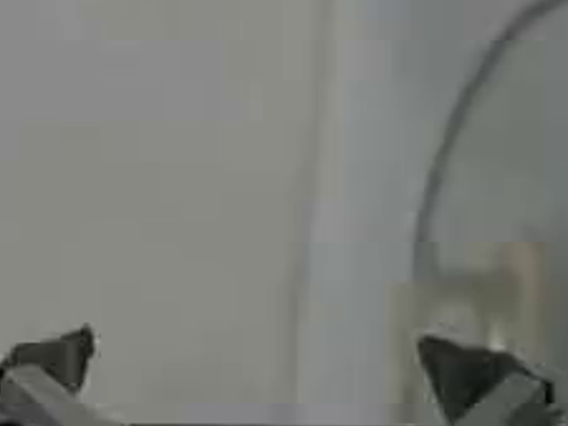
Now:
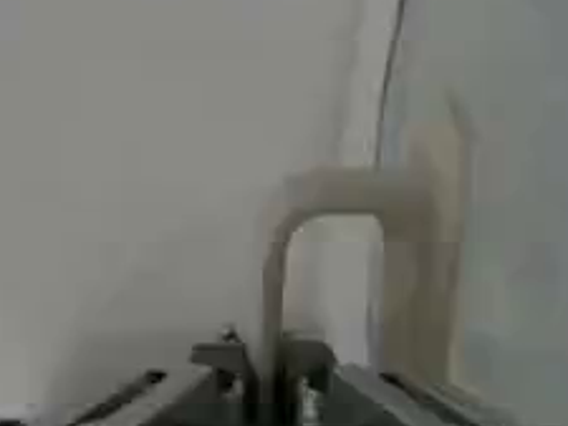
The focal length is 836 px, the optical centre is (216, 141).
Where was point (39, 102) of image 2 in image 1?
[30, 259]
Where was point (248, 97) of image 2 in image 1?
[216, 247]
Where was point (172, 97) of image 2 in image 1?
[149, 250]
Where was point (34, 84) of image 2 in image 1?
[26, 244]
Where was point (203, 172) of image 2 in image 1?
[178, 316]
